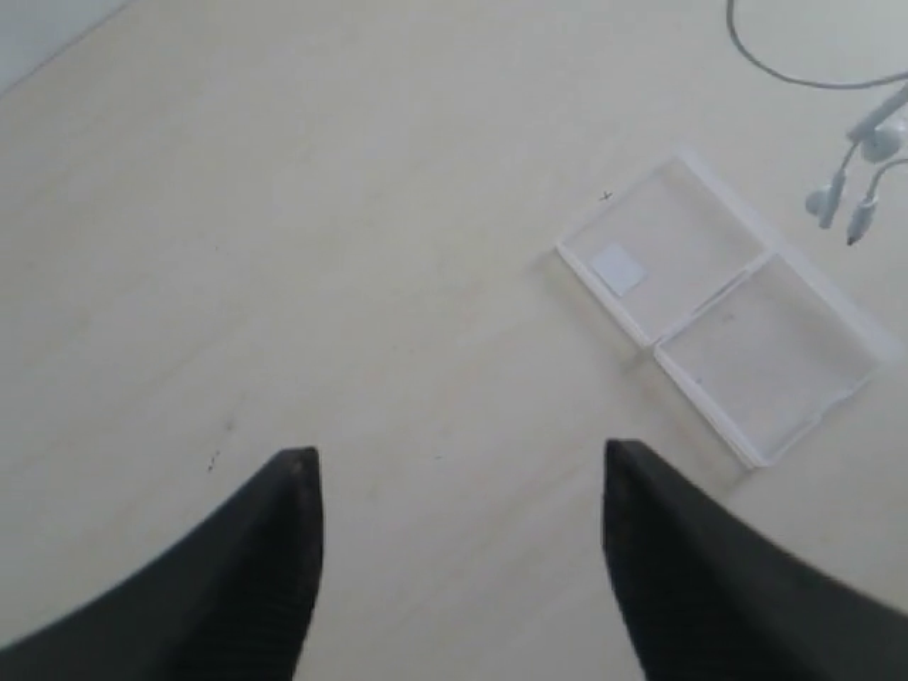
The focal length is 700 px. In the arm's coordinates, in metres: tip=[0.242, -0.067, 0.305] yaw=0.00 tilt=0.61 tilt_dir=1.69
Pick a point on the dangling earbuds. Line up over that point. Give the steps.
Dangling earbuds: at (832, 202)
Spot straight below the gripper: (495, 487)
Offset right in the image ~ 0.222 m
Offset up in the image ~ 0.183 m
Image right, in the arm's axes = (cos(yaw), sin(yaw)) = (cos(0.00), sin(0.00)) = (1.000, 0.000)
Image up, in the arm's axes = (-sin(yaw), cos(yaw)) = (0.000, 1.000)
Move = offset right * image right + offset up * image up = 0.222 * (1.000, 0.000) + 0.183 * (0.000, 1.000) = (0.222, 0.183) m
Target = tip + move = (0.242, -0.067) + (0.222, 0.183) = (0.464, 0.116) m
Distance to move = sqrt(0.222**2 + 0.183**2) = 0.288 m
Lined up already (within 0.02 m)? 0.288 >= 0.02, so no
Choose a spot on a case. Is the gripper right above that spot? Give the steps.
Case: at (766, 356)
Spot straight below the gripper: (495, 487)
Offset right in the image ~ 0.169 m
Offset up in the image ~ 0.080 m
Image right, in the arm's axes = (cos(yaw), sin(yaw)) = (cos(0.00), sin(0.00)) = (1.000, 0.000)
Image up, in the arm's axes = (-sin(yaw), cos(yaw)) = (0.000, 1.000)
Move = offset right * image right + offset up * image up = 0.169 * (1.000, 0.000) + 0.080 * (0.000, 1.000) = (0.169, 0.080) m
Target = tip + move = (0.242, -0.067) + (0.169, 0.080) = (0.411, 0.013) m
Distance to move = sqrt(0.169**2 + 0.080**2) = 0.187 m
Lined up (within 0.02 m)? 0.187 >= 0.02, so no
